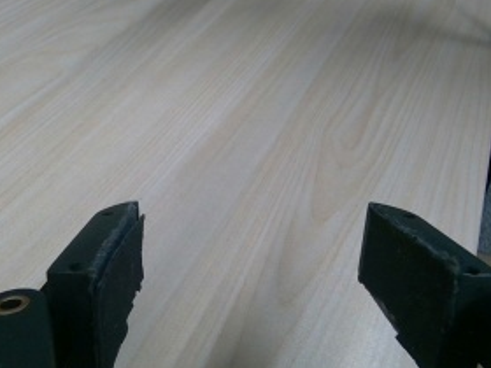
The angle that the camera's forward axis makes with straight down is 38 deg.
